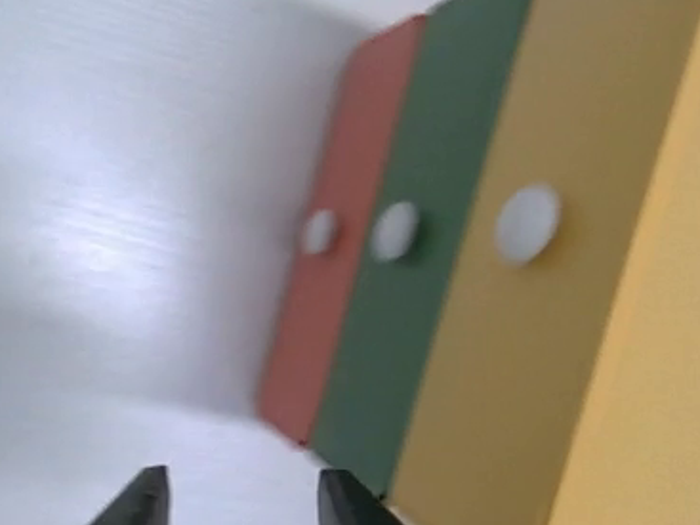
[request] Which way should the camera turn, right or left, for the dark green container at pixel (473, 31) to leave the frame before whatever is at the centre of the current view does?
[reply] left
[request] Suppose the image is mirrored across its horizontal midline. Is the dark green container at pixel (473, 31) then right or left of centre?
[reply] right
